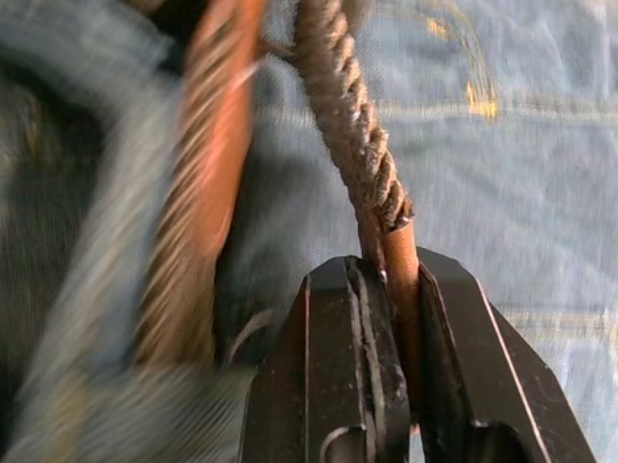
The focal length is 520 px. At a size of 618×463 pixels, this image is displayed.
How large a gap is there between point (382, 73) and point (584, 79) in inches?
5.07

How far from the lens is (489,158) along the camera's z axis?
0.640ft

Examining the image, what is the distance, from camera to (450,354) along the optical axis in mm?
65

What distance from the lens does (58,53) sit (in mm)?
106

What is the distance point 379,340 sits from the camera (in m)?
0.07

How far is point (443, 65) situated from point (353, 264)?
139 mm

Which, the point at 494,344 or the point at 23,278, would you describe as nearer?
the point at 494,344

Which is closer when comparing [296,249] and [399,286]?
[399,286]

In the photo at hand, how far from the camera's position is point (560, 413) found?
5.9 centimetres

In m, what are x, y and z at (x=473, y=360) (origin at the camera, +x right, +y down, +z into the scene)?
(0.020, 0.016, 0.064)

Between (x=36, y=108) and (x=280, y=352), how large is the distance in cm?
8.0

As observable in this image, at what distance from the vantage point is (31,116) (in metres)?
0.11

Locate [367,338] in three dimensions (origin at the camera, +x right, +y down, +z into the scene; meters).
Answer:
(0.008, 0.015, 0.071)

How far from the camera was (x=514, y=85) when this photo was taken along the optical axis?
21.4 centimetres

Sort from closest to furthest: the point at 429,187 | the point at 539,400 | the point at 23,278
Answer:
1. the point at 539,400
2. the point at 23,278
3. the point at 429,187

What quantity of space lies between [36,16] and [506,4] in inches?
7.81

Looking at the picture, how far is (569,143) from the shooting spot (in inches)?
8.69
